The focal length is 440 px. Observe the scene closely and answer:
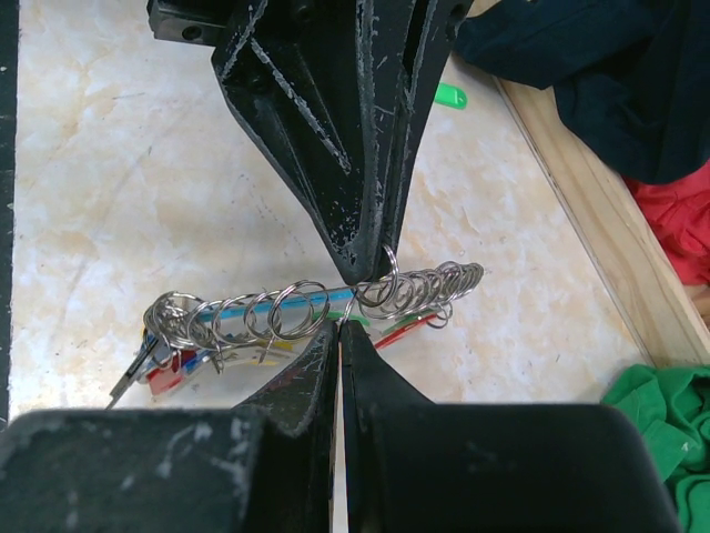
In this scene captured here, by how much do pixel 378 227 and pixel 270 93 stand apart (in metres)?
0.060

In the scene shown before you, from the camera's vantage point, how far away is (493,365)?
32.3 cm

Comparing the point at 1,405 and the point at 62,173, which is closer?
the point at 1,405

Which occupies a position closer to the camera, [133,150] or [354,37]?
[354,37]

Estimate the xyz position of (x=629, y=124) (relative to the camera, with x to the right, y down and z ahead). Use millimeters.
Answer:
(230, -122, 360)

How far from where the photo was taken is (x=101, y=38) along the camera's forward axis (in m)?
0.287

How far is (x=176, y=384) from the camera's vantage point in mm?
234

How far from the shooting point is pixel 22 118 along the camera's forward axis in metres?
0.253

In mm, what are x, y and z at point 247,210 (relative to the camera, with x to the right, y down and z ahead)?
(-71, -40, 288)

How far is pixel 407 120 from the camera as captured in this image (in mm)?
123

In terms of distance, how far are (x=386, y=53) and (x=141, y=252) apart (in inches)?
7.97

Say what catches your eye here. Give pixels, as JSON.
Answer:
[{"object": "keyring", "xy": [262, 312]}]

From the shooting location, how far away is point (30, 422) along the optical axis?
3.5 centimetres

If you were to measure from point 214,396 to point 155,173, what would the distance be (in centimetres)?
14.3

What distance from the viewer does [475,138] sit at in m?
0.394

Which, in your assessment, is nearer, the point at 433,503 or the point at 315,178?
the point at 433,503

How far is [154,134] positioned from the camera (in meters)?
0.280

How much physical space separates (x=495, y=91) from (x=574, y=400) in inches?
11.55
